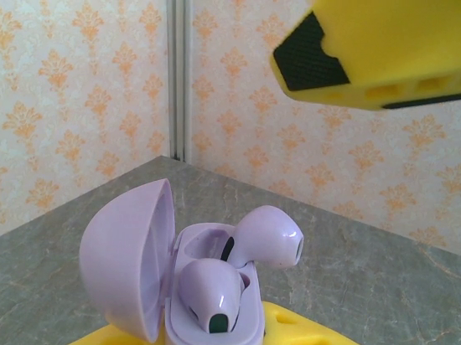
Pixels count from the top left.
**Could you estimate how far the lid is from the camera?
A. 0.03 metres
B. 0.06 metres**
B

